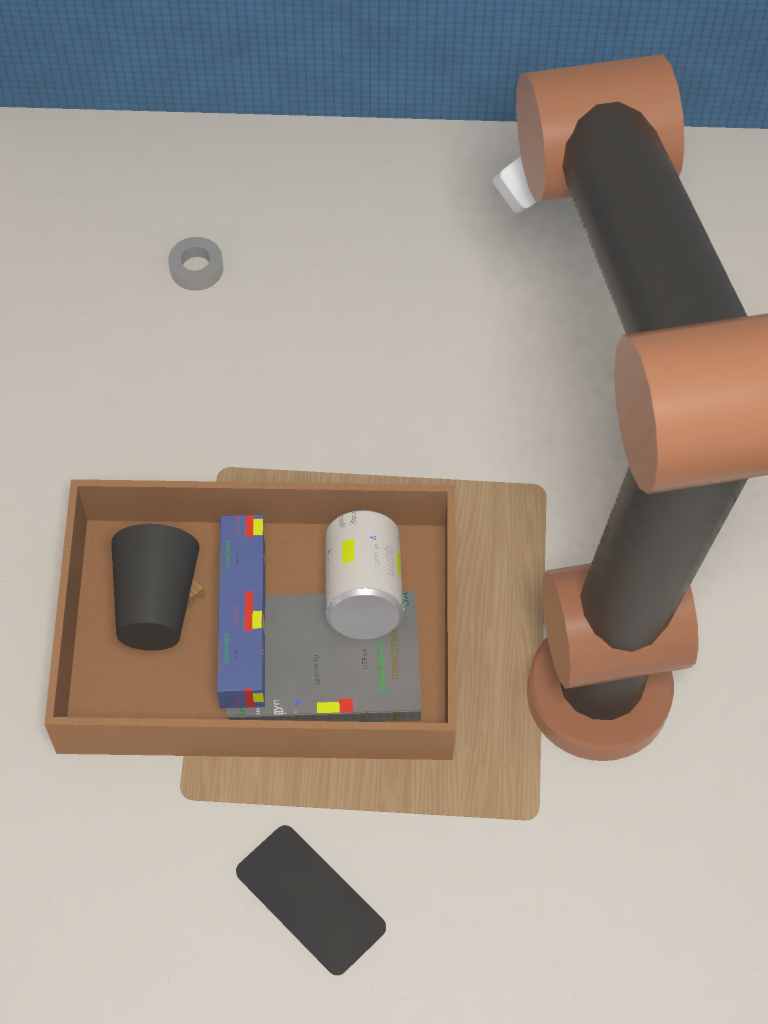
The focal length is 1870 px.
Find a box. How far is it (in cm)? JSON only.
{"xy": [241, 612], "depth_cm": 179.2}
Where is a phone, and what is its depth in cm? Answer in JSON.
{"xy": [311, 900], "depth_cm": 172.0}
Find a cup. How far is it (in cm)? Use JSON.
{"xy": [152, 584], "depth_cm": 176.4}
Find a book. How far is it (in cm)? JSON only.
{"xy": [335, 667], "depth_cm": 180.9}
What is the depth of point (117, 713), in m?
1.81
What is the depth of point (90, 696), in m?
1.82
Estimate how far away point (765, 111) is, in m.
2.14
